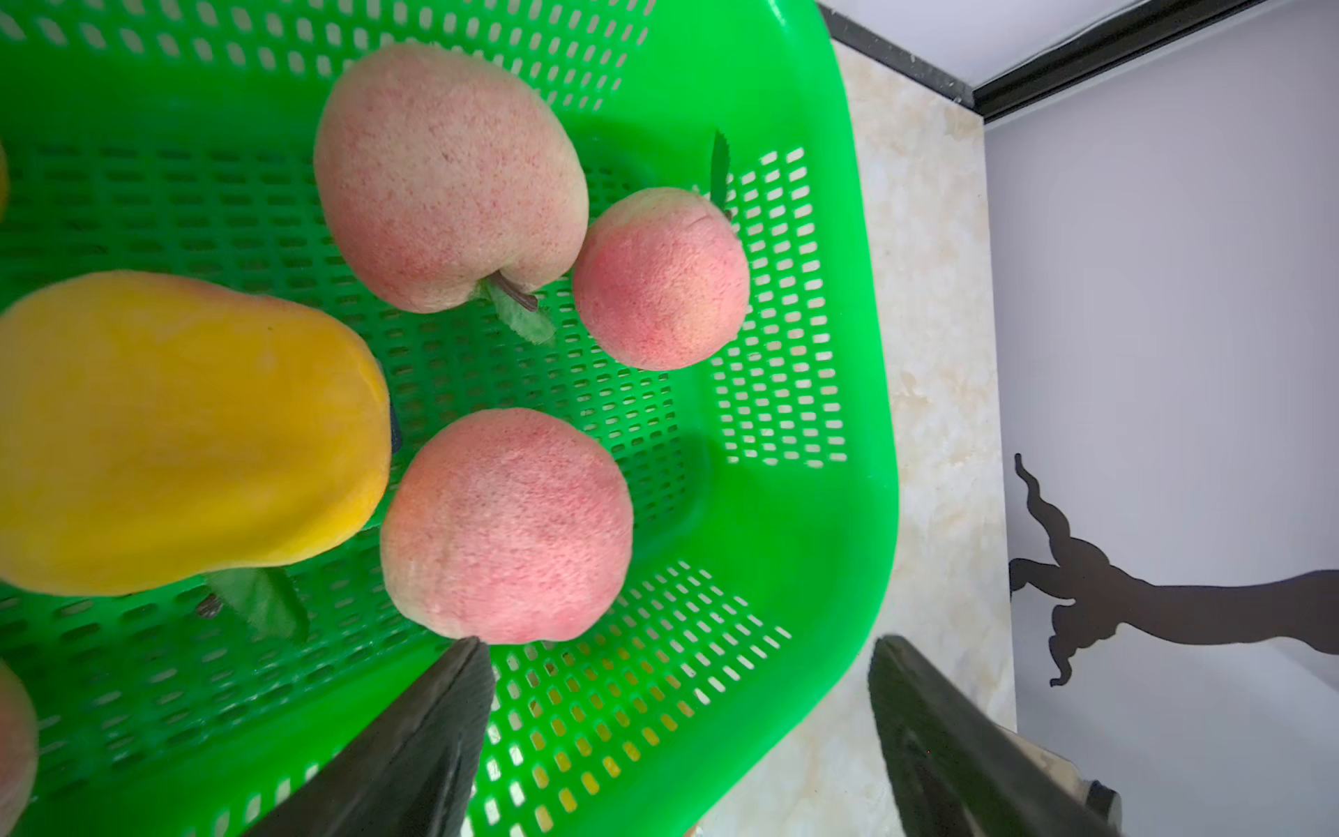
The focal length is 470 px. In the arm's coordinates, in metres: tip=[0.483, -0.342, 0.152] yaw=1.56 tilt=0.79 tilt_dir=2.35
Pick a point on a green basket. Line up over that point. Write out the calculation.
Green basket: at (160, 102)
Where the gripper would land: (567, 593)
Error right in the image ≈ -0.103 m
Error up in the image ≈ 0.136 m
Image right, in the arm's axes = (cos(yaw), sin(yaw)) = (cos(1.56), sin(1.56)) = (0.011, 1.000)
Image up, in the arm's axes = (-sin(yaw), cos(yaw)) = (-1.000, 0.011)
Move = error right × image right + error up × image up = -0.103 × (0.011, 1.000) + 0.136 × (-1.000, 0.011) = (-0.137, -0.102) m
Target = tip + move = (0.483, -0.342) + (-0.137, -0.102) = (0.346, -0.444) m
Length of the move = √((-0.137)² + (-0.102)²) = 0.171 m
Lined up to begin with (within 0.02 m)? 0.171 ≥ 0.02, so no
